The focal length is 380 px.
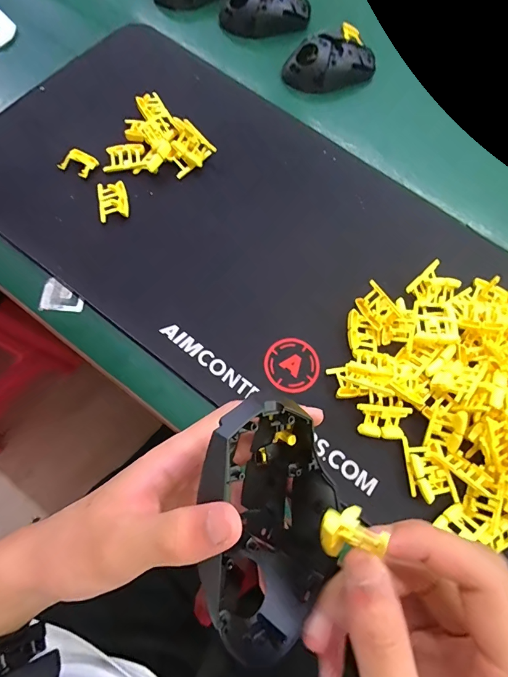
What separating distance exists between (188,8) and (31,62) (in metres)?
0.24

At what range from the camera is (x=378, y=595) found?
0.15m

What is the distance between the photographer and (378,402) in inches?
12.18

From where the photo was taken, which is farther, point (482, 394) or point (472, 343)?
point (472, 343)

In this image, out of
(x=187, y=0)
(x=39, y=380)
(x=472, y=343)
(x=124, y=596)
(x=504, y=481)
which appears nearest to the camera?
(x=504, y=481)

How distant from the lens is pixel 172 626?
36.2 cm

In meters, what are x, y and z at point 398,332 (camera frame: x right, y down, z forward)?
(0.125, -0.006, 0.326)

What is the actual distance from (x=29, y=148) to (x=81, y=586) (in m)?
0.40

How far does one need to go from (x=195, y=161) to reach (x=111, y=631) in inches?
18.00

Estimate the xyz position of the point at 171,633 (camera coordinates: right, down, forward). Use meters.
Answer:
(-0.078, 0.280, 0.359)

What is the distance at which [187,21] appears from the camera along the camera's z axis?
0.50 m

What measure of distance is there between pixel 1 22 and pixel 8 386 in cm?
70.1

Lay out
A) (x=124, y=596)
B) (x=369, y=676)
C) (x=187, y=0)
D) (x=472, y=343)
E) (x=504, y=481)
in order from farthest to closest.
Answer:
(x=187, y=0) → (x=124, y=596) → (x=472, y=343) → (x=504, y=481) → (x=369, y=676)

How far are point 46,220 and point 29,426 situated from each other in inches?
34.76

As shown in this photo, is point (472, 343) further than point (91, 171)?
No

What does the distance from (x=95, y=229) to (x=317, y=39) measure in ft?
1.10

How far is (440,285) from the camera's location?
1.130 feet

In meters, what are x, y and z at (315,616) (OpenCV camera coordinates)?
(0.027, 0.124, 0.169)

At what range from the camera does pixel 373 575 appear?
0.15 metres

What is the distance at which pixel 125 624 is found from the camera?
35.6 centimetres

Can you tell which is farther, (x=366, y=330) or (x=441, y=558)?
(x=366, y=330)

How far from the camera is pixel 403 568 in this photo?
0.554ft

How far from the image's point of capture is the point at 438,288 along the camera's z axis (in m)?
0.34
